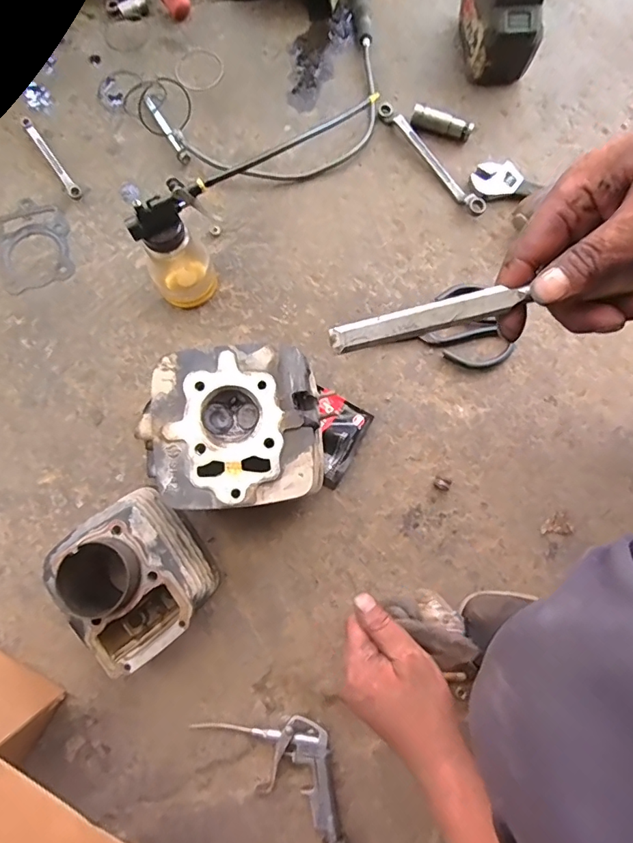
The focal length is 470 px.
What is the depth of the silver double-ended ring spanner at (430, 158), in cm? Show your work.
Opposite edges: (378, 105), (482, 214)
Actual size across the line of sight ≈ 18.7 cm
Apparent size = √((482 - 378)² + (214 - 105)²) = 151 px
Depth = focal length × actual size / apparent size = 470 × 18.7 / 151 = 58.2 cm
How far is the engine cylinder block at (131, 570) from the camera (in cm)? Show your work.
Opposite edges: (71, 626), (193, 533)
Actual size across the line of sight ≈ 15.4 cm
Apparent size = √((193 - 71)² + (626 - 533)²) = 153 px
Depth = focal length × actual size / apparent size = 470 × 15.4 / 153 = 47.3 cm
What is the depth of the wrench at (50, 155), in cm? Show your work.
Opposite edges: (23, 117), (80, 199)
Actual size across the line of sight ≈ 12.5 cm
Apparent size = √((80 - 23)² + (199 - 117)²) = 100 px
Depth = focal length × actual size / apparent size = 470 × 12.5 / 100 = 58.8 cm
